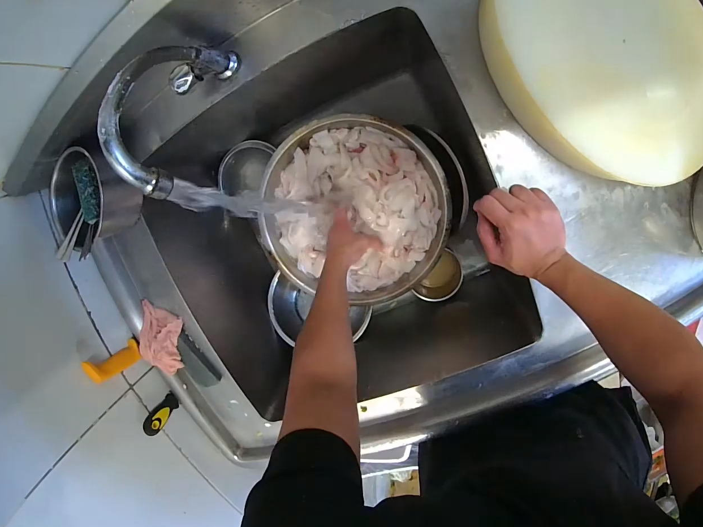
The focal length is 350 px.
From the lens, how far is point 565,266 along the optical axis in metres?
0.354

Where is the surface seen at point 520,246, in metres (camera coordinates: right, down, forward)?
(0.197, -0.020, 0.372)

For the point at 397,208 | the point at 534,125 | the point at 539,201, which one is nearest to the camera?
the point at 534,125

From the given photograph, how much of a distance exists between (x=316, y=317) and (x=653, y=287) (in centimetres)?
53.7

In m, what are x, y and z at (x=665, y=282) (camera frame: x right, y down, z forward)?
(0.500, 0.032, 0.385)

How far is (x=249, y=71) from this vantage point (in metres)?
0.406

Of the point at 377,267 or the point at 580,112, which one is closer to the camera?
the point at 580,112

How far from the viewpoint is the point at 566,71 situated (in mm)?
274

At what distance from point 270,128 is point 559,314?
670mm

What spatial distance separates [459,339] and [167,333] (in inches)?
20.65

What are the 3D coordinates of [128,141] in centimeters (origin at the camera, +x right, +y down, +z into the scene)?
(-36.2, -19.2, 45.0)

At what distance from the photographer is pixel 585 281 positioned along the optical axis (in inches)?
12.38

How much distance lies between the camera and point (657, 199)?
351mm

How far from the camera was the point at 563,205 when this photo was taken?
0.389m

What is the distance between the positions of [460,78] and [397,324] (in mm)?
537

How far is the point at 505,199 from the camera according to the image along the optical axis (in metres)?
0.378

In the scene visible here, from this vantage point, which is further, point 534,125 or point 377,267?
point 377,267

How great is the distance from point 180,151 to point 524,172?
2.150 ft

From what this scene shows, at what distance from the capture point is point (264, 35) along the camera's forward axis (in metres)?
0.381

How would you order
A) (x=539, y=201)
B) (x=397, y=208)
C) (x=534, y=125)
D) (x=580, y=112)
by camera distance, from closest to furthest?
(x=580, y=112) < (x=534, y=125) < (x=539, y=201) < (x=397, y=208)

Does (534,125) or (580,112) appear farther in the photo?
(534,125)

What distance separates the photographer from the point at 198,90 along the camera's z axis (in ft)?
1.355

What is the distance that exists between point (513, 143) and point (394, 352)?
1.408 feet
